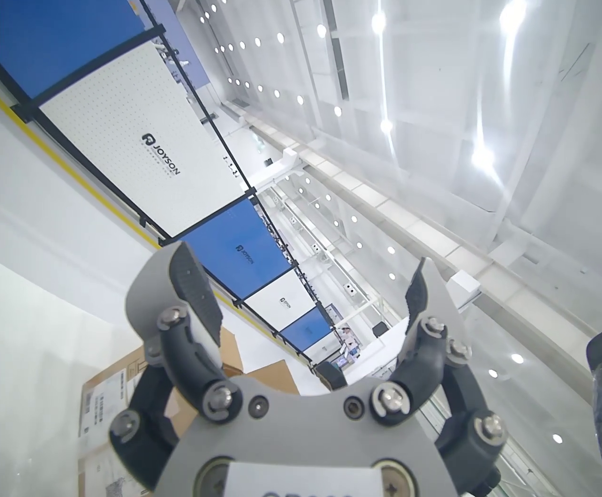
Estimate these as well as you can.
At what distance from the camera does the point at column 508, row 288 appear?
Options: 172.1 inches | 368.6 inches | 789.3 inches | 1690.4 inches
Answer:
172.1 inches
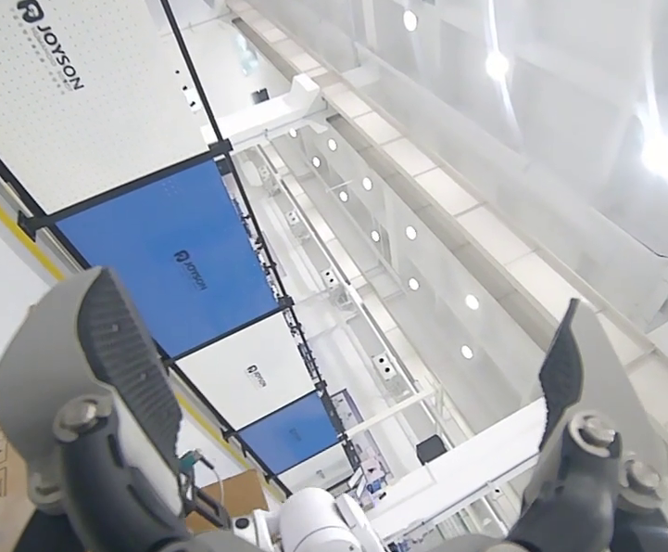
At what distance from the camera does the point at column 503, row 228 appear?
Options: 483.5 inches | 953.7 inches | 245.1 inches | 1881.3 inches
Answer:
245.1 inches
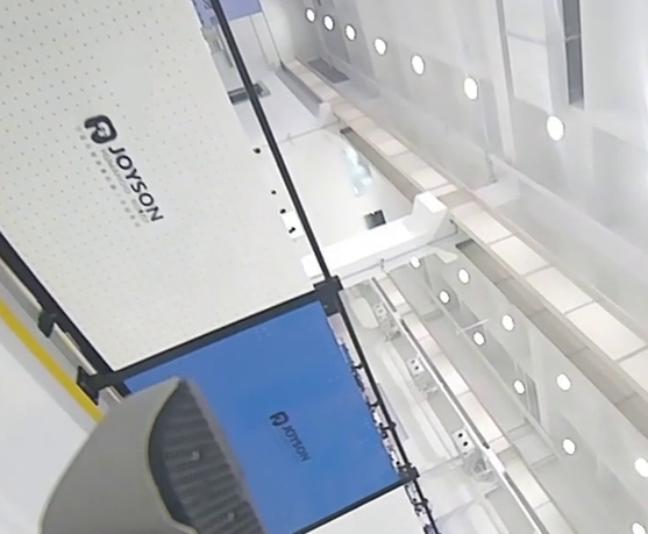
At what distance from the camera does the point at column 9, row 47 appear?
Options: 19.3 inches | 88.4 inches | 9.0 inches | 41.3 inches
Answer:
88.4 inches
